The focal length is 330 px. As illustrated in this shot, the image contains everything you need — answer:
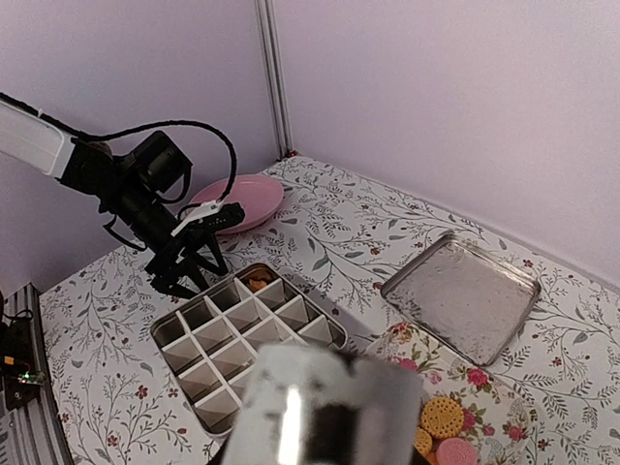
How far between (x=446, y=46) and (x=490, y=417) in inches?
20.62

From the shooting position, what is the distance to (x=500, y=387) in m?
0.294

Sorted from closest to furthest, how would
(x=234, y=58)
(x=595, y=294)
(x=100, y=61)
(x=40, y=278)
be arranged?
(x=595, y=294) → (x=100, y=61) → (x=40, y=278) → (x=234, y=58)

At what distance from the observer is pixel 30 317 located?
443 mm

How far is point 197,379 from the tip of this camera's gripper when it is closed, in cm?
25.7

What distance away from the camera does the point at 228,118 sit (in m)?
0.745

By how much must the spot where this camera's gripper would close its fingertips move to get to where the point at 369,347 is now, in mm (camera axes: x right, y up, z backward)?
(67, -85, -275)

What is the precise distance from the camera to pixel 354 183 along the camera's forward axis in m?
0.694

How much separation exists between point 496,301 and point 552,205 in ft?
0.644

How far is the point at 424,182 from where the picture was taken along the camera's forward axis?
2.027ft

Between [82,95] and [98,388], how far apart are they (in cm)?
51.5

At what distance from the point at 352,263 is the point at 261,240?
16.8 cm

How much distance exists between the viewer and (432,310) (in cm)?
40.8

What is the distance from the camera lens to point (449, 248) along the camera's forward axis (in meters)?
0.500

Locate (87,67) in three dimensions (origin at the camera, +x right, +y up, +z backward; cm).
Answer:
(-42.3, 30.9, -47.3)

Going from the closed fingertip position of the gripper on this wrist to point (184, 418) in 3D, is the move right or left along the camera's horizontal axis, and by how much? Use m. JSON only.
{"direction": "left", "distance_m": 0.147}

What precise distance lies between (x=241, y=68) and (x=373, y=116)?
1.119 feet

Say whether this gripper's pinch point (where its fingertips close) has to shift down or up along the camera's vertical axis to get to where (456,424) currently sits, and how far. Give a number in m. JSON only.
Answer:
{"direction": "down", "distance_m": 0.143}

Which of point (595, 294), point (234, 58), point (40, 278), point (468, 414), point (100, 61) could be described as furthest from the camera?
point (234, 58)

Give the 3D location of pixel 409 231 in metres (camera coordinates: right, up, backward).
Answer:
(0.168, -0.001, -0.548)

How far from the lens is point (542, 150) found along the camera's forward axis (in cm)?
41.1

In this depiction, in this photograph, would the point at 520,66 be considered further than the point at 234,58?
No

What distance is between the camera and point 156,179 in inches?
15.61

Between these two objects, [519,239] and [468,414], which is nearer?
[468,414]

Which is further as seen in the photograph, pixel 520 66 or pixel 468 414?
pixel 520 66

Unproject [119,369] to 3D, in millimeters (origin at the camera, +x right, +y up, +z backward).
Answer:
(-262, -190, -372)

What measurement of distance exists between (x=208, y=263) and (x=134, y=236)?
0.287 meters
